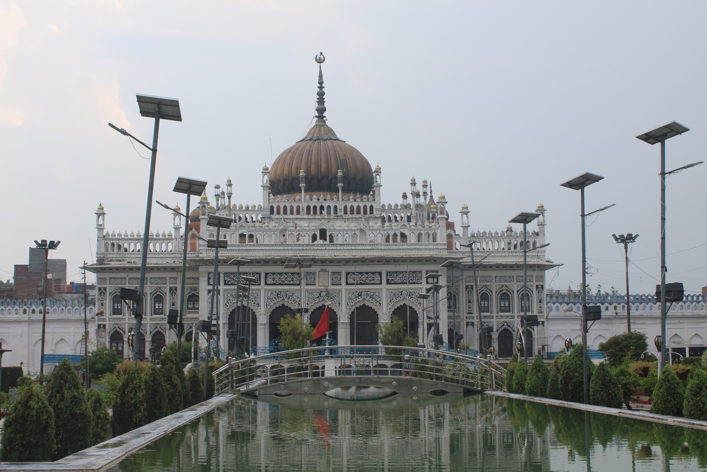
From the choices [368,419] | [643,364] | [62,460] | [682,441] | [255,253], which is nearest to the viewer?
[62,460]

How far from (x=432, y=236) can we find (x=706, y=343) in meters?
17.4

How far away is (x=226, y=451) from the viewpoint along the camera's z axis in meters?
11.6

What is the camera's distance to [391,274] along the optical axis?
4515 centimetres

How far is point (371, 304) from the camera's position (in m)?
44.9

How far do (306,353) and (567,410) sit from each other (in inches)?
806

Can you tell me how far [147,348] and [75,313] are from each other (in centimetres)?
555

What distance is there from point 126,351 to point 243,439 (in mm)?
35210

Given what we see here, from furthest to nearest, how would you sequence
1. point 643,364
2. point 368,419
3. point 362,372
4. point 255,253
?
point 255,253 > point 362,372 > point 643,364 > point 368,419

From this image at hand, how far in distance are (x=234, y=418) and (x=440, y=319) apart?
91.2ft

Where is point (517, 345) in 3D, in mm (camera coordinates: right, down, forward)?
(8839, 5877, 44505)

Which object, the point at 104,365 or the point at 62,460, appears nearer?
the point at 62,460

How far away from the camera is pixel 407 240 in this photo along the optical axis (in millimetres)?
46377

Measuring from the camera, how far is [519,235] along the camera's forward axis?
159ft

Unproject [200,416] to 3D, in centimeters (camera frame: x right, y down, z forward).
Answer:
(-324, 381, 1732)

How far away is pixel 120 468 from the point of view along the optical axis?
9487mm

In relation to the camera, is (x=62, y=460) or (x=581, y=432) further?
(x=581, y=432)

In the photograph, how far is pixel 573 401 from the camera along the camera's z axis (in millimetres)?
20055

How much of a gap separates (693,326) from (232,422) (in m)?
39.2

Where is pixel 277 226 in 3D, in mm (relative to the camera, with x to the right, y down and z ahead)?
(-4245, -524, 45775)

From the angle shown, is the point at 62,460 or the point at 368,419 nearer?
the point at 62,460

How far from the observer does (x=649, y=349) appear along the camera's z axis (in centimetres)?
5178

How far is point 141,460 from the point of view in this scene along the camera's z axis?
10.2m
